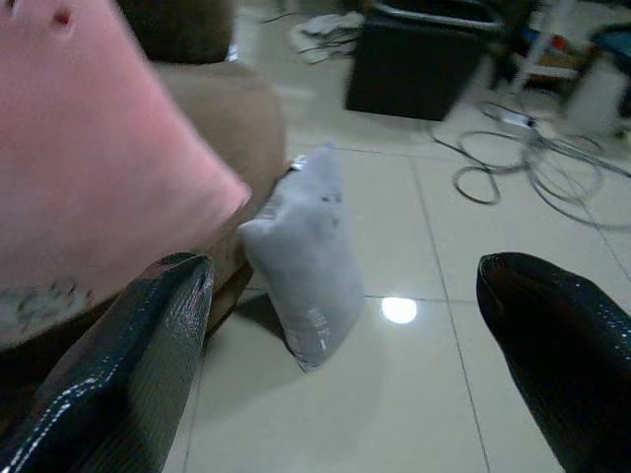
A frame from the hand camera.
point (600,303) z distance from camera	7 centimetres
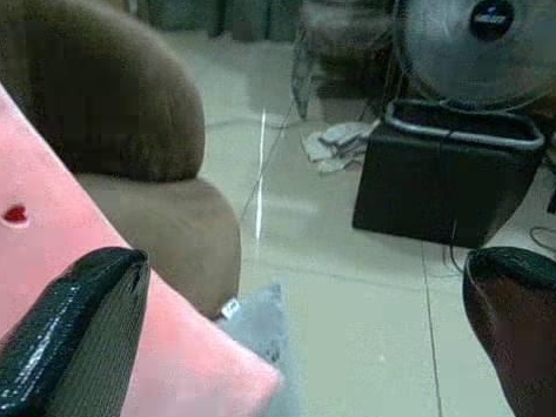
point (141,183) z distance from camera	93 centimetres
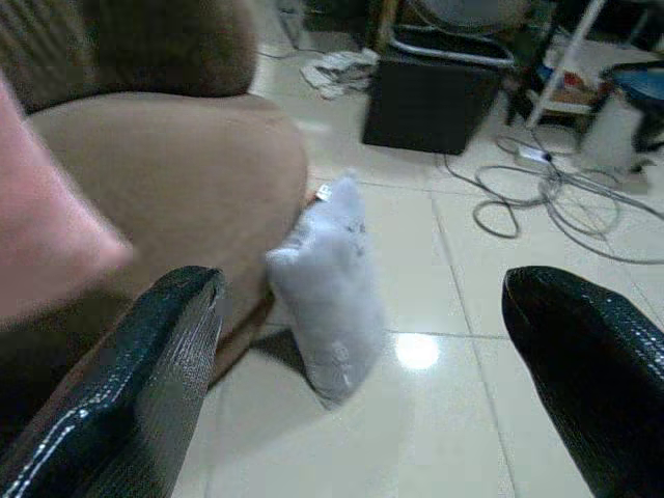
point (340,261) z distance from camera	70 centimetres
